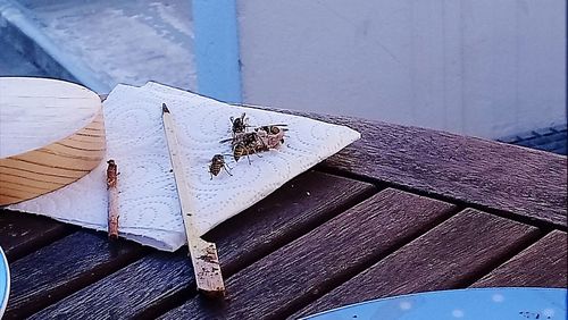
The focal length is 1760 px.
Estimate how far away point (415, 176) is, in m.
1.11
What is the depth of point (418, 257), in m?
1.00
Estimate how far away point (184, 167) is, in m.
1.11
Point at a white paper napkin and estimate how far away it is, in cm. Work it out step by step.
Position in the image: (197, 151)
Endpoints: (13, 205), (353, 131)
Apparent size = √((353 − 13)² + (205 − 131)²) = 348 px
Actual size ≈ 22.0 cm
Distance from the camera = focal length × actual size / apparent size = 1760 × 22.0 / 348 = 111.3 cm
